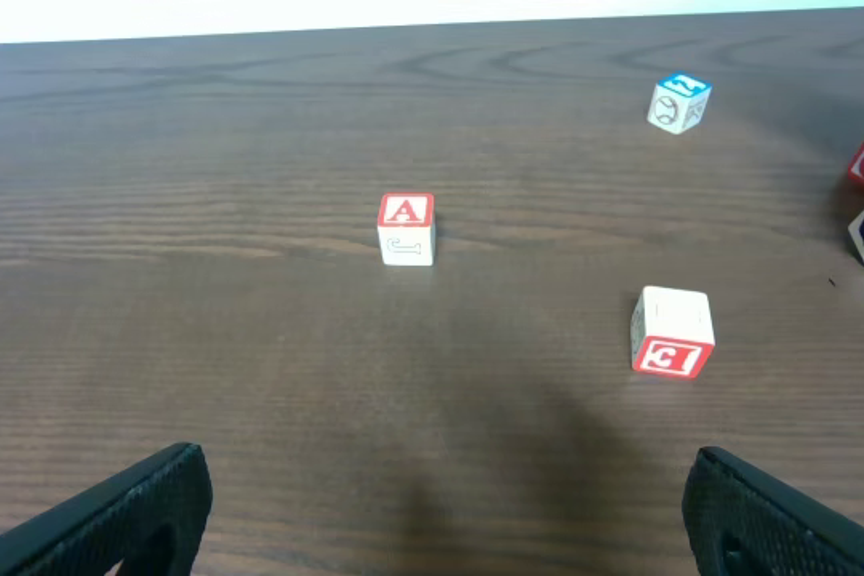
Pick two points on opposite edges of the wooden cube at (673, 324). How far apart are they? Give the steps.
True size ≈ 4.1 cm
Opposite edges: (667, 374), (678, 290)
Size in pixels = √((678 - 667)² + (374 - 290)²) = 85 px
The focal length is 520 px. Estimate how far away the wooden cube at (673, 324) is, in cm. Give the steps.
Distance = focal length × true size / size in pixels = 520 × 4.1 / 85 = 25.1 cm
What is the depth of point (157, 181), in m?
0.38
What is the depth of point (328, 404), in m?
0.25
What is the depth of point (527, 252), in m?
0.31
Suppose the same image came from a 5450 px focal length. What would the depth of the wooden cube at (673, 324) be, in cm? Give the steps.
Distance = focal length × true size / size in pixels = 5450 × 4.1 / 85 = 262.9 cm
